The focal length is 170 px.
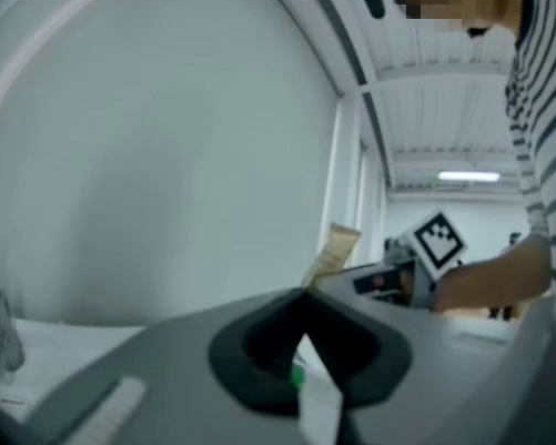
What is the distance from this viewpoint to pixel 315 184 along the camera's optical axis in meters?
1.081

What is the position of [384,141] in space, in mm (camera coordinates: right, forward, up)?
(1500, 1916, 1146)

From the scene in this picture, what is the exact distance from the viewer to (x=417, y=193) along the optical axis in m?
2.987

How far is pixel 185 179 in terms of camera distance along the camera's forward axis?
47.0cm

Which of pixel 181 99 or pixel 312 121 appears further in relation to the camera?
pixel 312 121

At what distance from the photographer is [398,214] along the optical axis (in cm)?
341.8

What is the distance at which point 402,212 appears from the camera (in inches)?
133.09

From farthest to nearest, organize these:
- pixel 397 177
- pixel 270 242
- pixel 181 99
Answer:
pixel 397 177 → pixel 270 242 → pixel 181 99

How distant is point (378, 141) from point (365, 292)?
281.8 cm

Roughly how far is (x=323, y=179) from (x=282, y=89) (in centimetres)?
66.4

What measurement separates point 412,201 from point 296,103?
13.084ft

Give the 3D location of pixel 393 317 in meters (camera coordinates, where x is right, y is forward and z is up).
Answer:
(0.049, 0.059, -0.043)

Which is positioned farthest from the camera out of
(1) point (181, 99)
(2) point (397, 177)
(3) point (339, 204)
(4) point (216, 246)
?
(2) point (397, 177)

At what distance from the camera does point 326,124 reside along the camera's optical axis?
3.768 feet

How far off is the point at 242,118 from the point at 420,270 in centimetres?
70.7

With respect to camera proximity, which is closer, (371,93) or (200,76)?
(200,76)

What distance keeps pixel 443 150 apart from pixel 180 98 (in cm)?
341.9

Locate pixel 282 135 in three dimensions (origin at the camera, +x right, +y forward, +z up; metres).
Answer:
(0.015, 0.781, 0.437)

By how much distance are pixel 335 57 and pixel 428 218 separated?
1608mm

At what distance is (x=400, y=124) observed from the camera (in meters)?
1.721

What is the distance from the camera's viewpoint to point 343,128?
1235 millimetres

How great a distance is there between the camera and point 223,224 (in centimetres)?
59.4

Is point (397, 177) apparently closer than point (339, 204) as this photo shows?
No
